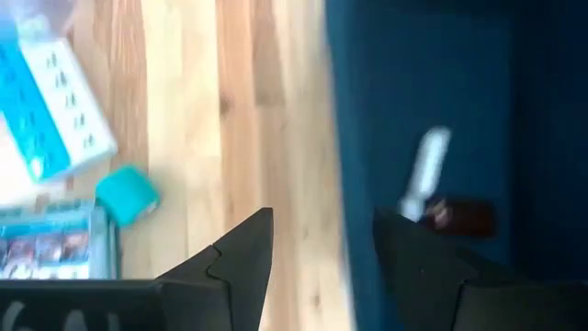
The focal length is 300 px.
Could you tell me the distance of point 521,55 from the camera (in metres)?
0.355

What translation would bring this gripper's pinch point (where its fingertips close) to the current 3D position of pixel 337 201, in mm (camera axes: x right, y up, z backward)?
(41, -23, -248)

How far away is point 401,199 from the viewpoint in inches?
13.81

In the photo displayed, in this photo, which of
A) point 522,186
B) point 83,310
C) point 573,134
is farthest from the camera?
point 522,186

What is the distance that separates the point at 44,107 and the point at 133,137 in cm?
9.5

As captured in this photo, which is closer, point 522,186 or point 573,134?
point 573,134

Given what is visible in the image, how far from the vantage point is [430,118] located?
362 millimetres

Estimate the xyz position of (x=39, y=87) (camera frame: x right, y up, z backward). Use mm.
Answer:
(-288, 89, -331)

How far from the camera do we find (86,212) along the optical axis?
30.9 centimetres

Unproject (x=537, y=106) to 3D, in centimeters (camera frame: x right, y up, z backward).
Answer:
(27.3, 6.8, -33.0)

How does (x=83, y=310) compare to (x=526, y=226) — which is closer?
(x=83, y=310)

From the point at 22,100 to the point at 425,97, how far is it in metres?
0.467

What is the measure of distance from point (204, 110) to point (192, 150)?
5.1 cm

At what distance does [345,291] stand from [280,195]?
0.136 metres

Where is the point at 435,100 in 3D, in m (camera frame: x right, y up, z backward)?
(0.173, 0.081, -0.364)

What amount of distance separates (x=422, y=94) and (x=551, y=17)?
14.8 centimetres

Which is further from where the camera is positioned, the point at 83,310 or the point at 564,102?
the point at 564,102

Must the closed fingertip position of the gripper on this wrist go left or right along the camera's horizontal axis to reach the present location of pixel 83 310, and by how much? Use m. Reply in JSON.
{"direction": "left", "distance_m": 0.036}

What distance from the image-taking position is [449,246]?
72mm

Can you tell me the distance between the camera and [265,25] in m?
0.378

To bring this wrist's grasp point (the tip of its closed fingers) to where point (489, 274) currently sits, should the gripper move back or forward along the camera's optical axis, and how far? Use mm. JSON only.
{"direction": "back", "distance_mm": 50}

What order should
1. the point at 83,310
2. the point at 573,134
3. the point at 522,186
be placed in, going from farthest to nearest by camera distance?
the point at 522,186
the point at 573,134
the point at 83,310

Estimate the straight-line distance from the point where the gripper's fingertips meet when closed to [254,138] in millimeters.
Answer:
266

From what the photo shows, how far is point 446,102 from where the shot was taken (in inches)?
14.35

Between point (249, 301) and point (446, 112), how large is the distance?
1.198 ft

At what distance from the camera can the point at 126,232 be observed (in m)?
0.348

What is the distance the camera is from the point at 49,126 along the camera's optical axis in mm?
326
